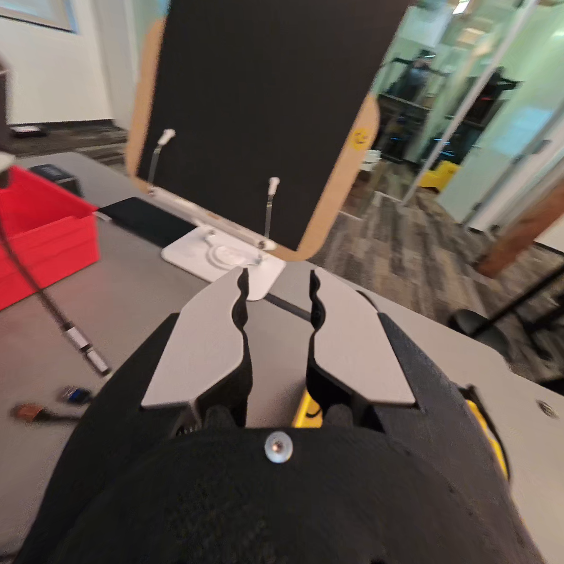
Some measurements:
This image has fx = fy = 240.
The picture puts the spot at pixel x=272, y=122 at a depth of 32cm.
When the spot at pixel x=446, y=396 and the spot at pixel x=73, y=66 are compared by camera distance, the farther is the spot at pixel x=73, y=66.
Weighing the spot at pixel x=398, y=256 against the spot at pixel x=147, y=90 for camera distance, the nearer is the spot at pixel x=147, y=90.
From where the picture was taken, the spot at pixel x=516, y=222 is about 223cm away.
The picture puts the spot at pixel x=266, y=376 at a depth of 35cm.
